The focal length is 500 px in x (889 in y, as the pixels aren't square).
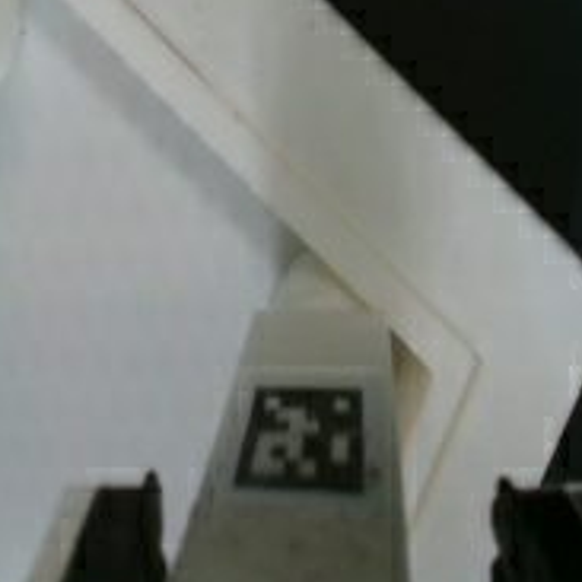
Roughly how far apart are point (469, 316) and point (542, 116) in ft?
0.135

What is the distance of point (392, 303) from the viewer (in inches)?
4.55

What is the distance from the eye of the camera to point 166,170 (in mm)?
145

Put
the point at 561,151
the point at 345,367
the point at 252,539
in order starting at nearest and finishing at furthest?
the point at 252,539 → the point at 345,367 → the point at 561,151

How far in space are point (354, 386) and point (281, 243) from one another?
56 millimetres

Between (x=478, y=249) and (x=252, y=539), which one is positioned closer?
(x=252, y=539)

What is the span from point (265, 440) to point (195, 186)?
72 mm

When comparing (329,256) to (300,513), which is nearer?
(300,513)

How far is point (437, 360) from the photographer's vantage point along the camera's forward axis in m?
0.116

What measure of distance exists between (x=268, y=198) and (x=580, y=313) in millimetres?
71

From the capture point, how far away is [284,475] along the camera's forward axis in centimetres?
7.4

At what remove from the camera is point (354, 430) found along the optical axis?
0.079 m

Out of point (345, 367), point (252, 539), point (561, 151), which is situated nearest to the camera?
point (252, 539)

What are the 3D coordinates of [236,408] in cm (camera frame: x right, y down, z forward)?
(-0.9, 1.2, 8.8)

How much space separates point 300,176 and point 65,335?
88mm

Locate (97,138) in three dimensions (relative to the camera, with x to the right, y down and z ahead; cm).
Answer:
(-5.6, -2.5, 14.6)

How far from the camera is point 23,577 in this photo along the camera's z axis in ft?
0.582

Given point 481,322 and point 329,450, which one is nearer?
point 329,450

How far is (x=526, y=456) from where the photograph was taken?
0.387ft

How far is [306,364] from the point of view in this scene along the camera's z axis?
3.95 inches

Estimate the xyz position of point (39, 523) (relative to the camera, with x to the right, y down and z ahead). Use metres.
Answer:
(-0.084, 0.044, 0.172)

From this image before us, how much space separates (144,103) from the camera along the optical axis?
0.142 m
